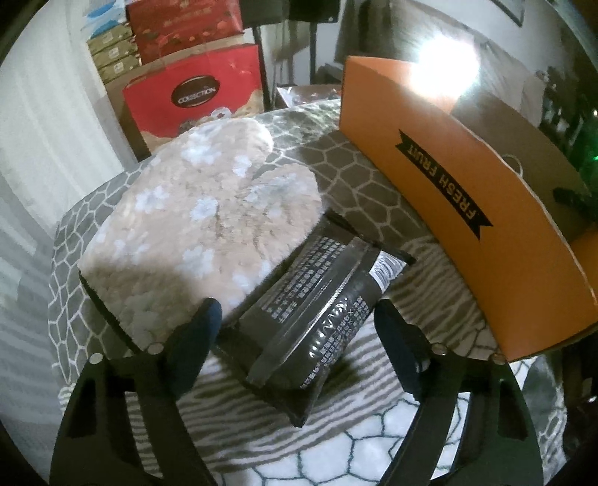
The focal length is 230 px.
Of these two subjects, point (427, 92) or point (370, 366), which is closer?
point (370, 366)

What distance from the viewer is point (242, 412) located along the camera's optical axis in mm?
104

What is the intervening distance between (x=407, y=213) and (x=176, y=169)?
0.20 meters

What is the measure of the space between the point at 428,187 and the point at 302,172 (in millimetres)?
96

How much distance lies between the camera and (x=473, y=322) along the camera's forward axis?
0.12 metres

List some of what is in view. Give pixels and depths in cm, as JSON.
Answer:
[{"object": "black plastic packet", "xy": [318, 314], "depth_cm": 9.5}, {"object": "orange cardboard box", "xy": [449, 209], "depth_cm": 13.6}, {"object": "fluffy beige slipper", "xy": [194, 221], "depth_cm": 15.0}, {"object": "grey patterned cover", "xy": [359, 176], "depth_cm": 20.3}]

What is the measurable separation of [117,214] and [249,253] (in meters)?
0.12

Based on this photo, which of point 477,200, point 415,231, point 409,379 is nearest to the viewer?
point 409,379

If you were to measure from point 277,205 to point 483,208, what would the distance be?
0.422ft

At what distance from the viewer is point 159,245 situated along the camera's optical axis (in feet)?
0.44

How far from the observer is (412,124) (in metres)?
0.14

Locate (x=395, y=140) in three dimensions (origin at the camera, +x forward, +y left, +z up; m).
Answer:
(0.163, -0.080, 0.082)

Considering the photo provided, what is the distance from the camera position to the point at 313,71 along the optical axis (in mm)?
772

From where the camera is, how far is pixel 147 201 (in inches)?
6.10

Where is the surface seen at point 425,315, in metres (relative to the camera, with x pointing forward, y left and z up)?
(0.132, -0.086, -0.050)

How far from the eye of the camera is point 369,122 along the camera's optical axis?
18.6cm

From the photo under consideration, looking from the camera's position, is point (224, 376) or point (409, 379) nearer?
point (409, 379)

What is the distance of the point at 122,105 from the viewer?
39.2 centimetres
